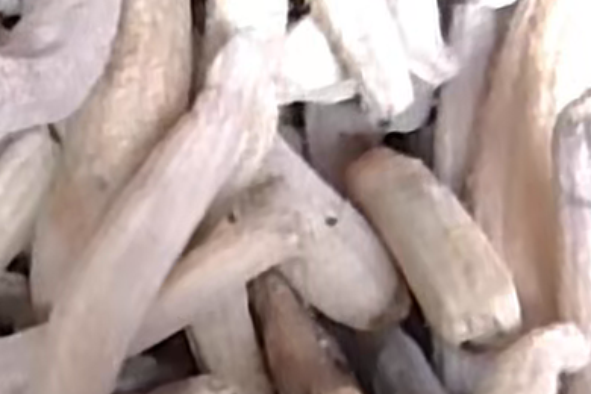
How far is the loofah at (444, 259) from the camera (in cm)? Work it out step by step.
Opposite edges: (376, 147), (497, 344)
True span ≈ 18.7 cm
Apparent span = sqrt((497 - 376)^2 + (344 - 147)^2) = 231 px
Focal length ≈ 1110 px
Distance = focal length * true span / apparent span = 1110 * 18.7 / 231 = 89.9 cm
